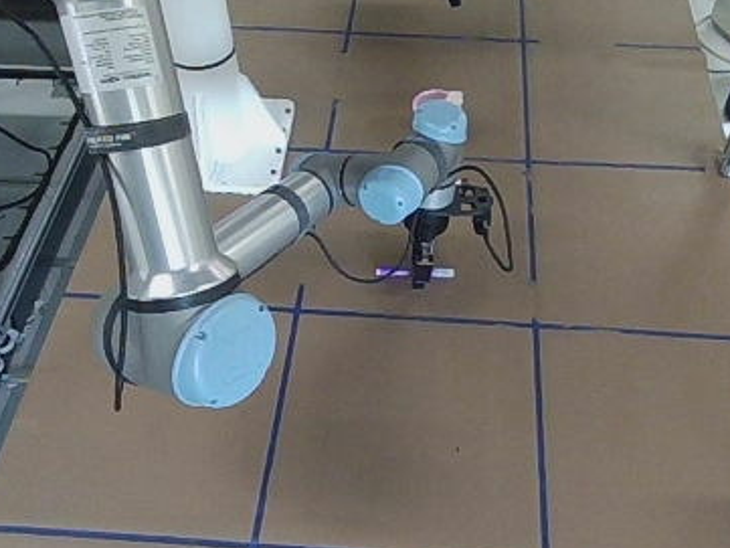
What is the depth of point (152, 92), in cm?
64.4
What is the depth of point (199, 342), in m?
0.693
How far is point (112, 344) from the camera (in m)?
0.767
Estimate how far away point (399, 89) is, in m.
1.592
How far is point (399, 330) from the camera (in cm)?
122.9
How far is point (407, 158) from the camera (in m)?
0.994
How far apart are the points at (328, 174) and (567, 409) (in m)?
0.502
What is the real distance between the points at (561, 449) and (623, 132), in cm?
74.8
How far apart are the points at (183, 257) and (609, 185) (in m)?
0.981
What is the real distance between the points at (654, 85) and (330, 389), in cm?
101.4
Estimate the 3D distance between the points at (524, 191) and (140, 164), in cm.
90.0
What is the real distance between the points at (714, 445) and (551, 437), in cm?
24.3
